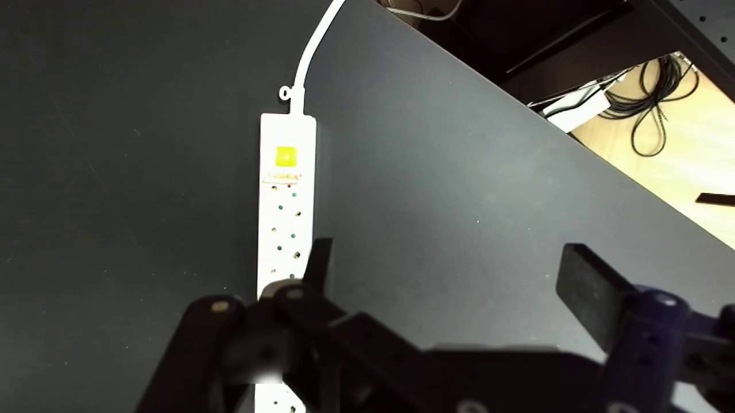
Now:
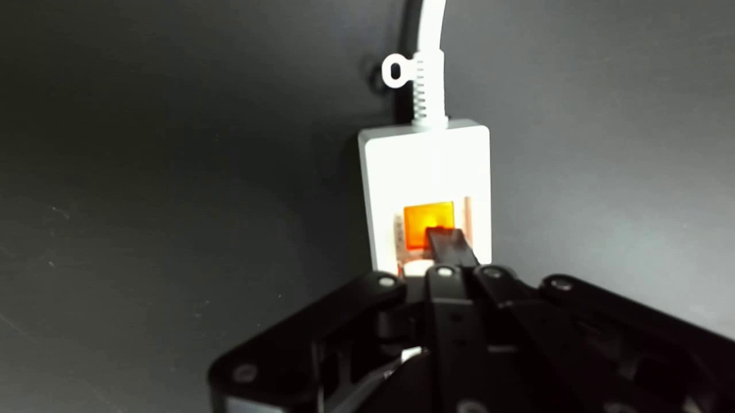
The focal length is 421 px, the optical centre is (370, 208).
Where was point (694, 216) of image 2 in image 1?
[436, 190]
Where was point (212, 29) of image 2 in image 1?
[220, 68]
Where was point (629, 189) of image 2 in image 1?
[401, 170]
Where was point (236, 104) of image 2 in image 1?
[223, 99]
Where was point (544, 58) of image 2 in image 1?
[359, 101]
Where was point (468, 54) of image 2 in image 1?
[325, 94]
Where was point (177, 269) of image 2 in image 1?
[182, 169]
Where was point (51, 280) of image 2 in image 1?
[127, 163]
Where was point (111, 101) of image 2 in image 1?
[173, 90]
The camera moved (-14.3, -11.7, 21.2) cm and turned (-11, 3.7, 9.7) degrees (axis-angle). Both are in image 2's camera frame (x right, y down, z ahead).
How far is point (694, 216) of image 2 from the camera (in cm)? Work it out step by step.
Same point in image 1: (436, 190)
Lens distortion: small
With the camera's turn undone = (436, 190) rotated by (11, -3.7, -9.7) degrees = (399, 99)
Shift in x = 399 - 694 = -295 px
Pixels from centre = 399 - 370 = 29 px
Depth = (focal length × move right - pixels from centre × move ahead) / shift = (421 × (-14.3) - 29 × 21.2) / (-295) = (-6020.3 - 614.8) / (-295) = -6635.1 / (-295) = 22.5 cm
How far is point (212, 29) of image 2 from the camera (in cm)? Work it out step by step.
Same point in image 1: (220, 68)
Lens distortion: small
With the camera's turn undone = (220, 68) rotated by (11, -3.7, -9.7) degrees = (143, 0)
Shift in x = 143 - 212 = -69 px
Pixels from centre = 143 - 370 = -227 px
Depth = (focal length × move right - pixels from centre × move ahead) / shift = (421 × (-14.3) - (-227) × 21.2) / (-69) = (-6020.3 - (-4812.4)) / (-69) = -1207.9 / (-69) = 17.5 cm
